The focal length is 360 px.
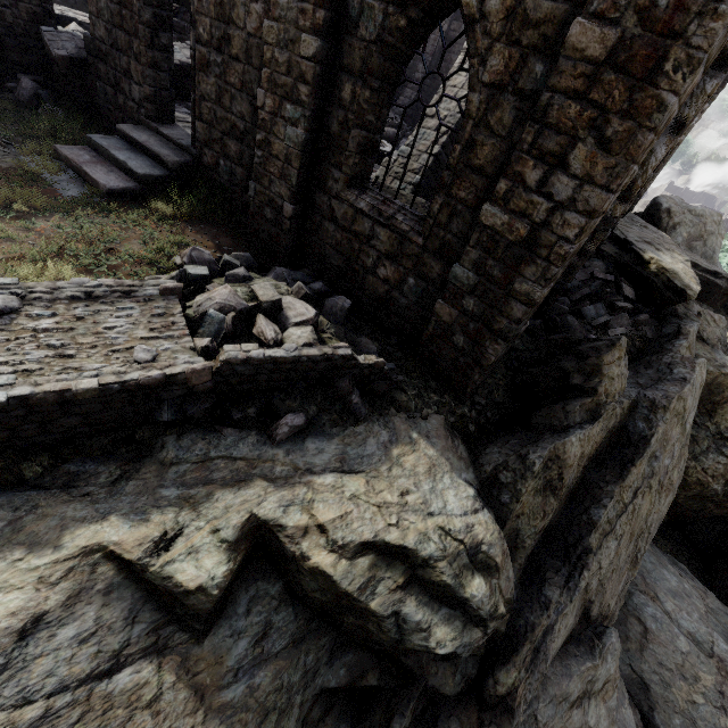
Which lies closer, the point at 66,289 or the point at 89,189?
the point at 66,289

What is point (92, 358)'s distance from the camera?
13.9 feet

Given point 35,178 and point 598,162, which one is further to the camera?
point 35,178

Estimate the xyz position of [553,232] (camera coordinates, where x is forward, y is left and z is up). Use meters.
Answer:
(4.83, -2.51, 1.74)

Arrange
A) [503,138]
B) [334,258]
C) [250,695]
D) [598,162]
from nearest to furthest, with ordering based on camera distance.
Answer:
[250,695] → [598,162] → [503,138] → [334,258]

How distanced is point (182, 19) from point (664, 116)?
20.7 m

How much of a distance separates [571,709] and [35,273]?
11.9 meters

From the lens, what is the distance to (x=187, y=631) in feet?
12.2

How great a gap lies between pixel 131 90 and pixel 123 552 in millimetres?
11695

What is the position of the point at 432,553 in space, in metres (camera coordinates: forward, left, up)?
(4.58, -0.87, -2.38)

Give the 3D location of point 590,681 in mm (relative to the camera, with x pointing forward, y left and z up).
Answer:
(7168, -4469, -6261)

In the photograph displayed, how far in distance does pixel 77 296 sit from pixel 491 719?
26.6 ft

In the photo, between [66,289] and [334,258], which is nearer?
[66,289]

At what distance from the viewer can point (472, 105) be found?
5148mm

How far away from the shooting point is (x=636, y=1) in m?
3.65

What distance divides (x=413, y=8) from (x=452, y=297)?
4.10 metres

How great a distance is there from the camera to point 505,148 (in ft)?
16.8

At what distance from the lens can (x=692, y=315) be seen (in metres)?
14.5

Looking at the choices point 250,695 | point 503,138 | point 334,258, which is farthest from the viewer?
point 334,258

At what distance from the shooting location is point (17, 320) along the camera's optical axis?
14.0 ft

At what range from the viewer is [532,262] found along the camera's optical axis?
5.11 meters

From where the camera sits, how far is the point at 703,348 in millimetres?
13883

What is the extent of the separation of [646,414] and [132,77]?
15526 millimetres
